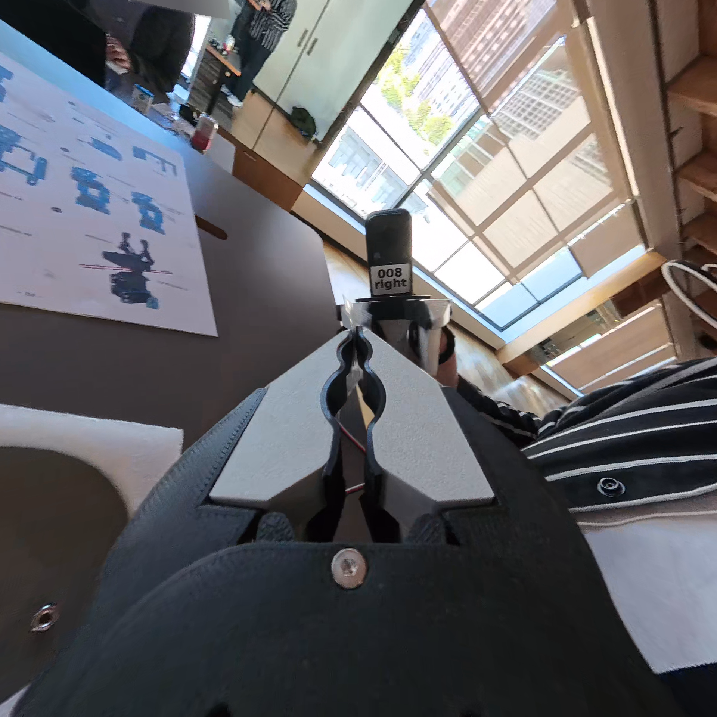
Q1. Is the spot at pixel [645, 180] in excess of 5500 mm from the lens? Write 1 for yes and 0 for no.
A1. 0

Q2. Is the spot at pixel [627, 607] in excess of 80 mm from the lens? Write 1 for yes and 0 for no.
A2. 1

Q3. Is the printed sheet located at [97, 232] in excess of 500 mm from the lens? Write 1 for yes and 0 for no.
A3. 0

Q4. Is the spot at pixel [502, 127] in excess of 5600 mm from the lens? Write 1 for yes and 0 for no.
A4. 0

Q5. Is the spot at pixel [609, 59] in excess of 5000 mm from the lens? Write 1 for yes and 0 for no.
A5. 0

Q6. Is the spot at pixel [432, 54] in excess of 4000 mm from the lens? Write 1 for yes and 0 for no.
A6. 0

